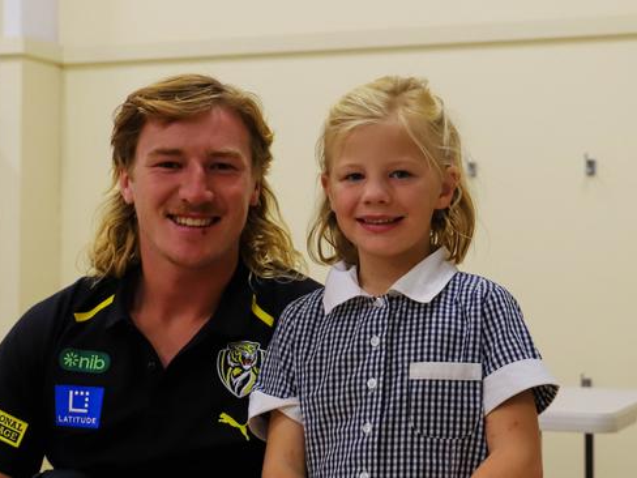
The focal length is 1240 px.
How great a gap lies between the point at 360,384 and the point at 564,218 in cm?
293

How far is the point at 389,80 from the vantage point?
1.70 meters

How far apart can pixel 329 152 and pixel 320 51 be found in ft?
10.2

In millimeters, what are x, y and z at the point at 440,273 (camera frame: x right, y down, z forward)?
(164, 47, 1674)

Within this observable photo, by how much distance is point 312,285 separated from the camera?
2.02 metres

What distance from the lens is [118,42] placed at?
5.17m

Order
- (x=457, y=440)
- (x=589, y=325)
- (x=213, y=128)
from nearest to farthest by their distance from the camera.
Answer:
(x=457, y=440) < (x=213, y=128) < (x=589, y=325)

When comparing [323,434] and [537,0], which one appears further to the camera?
[537,0]

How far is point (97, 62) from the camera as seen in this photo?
5136 mm

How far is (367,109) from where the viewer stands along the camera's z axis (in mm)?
1660

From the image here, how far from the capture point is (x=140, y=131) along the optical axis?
1.92 metres

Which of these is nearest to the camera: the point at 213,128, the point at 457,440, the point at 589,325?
the point at 457,440

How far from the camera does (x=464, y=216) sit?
172 cm

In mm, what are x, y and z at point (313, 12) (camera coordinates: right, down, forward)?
(-18, -890, 4872)

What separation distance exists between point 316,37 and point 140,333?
3.00m

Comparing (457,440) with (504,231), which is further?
(504,231)

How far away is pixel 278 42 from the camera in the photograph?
4822mm

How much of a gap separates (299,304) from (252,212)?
1.04 feet

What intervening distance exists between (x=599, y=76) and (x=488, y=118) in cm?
42

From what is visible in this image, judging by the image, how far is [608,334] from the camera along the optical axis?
4388 mm

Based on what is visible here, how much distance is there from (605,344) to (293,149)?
139 cm

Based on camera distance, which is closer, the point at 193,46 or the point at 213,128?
the point at 213,128

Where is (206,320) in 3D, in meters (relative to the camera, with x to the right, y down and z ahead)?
(-0.18, 0.13, 1.96)
